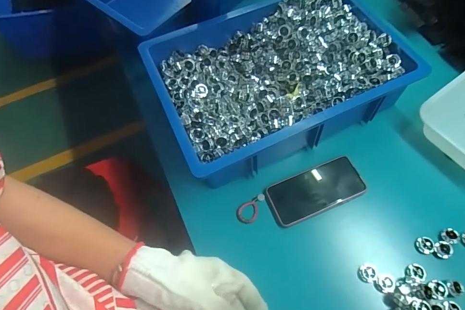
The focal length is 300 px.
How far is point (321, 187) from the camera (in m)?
0.536
